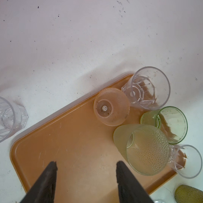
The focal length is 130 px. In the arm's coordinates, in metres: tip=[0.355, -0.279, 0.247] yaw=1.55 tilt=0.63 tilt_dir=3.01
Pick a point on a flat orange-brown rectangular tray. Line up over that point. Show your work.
Flat orange-brown rectangular tray: at (71, 143)
Where the gripper would land: (77, 135)
Error right in the picture ≈ -0.017 m
Error up in the picture ≈ -0.018 m
Picture right, in the arm's axes = (cos(yaw), sin(yaw)) = (cos(1.55), sin(1.55)) = (0.021, 1.000)
Picture up, in the arm's axes = (-sin(yaw), cos(yaw)) = (-1.000, 0.021)
Move = error right × picture right + error up × picture up = -0.017 × (0.021, 1.000) + (-0.018) × (-1.000, 0.021) = (0.018, -0.017) m
New position = tip + move = (0.355, -0.279) + (0.018, -0.017) = (0.373, -0.296) m
Length of the move = √(0.018² + (-0.017)²) = 0.025 m
Lined up before the move (within 0.02 m)? 0.025 ≥ 0.02, so no
